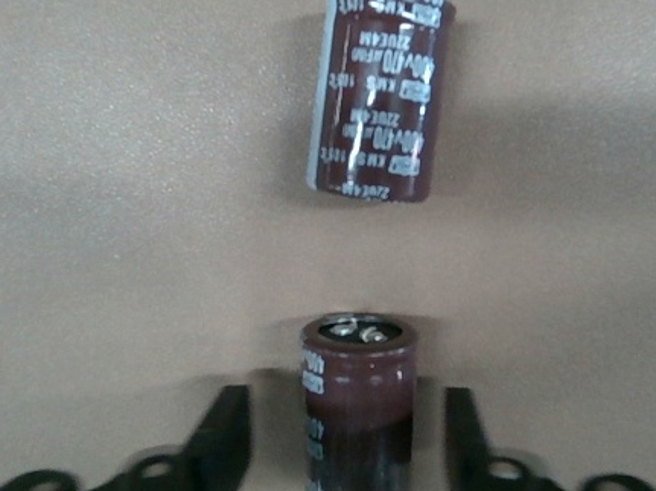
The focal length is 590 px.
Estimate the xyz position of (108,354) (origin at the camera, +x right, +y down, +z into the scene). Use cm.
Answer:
(-6.1, 3.0, 17.3)

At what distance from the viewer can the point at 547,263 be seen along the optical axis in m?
0.157

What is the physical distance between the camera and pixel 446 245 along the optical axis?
158 mm

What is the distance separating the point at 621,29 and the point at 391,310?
0.316ft

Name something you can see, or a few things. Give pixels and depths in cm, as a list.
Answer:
- upright brown electrolytic capacitor (355,406): 14.0 cm

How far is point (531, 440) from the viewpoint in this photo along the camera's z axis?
166 millimetres

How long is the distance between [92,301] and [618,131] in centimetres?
15.1

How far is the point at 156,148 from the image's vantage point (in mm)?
161

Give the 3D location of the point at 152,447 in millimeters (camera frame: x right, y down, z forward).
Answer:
(-50, 58, 177)

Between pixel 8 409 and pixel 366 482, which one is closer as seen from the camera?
pixel 366 482

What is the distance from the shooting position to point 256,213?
0.162 meters

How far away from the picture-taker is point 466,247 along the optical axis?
0.518 ft

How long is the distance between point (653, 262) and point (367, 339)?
3.21 inches

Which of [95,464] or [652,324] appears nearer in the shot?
[652,324]

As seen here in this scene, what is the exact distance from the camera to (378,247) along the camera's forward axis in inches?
6.31

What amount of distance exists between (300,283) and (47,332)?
73 mm

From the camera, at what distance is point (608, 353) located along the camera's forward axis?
159 millimetres
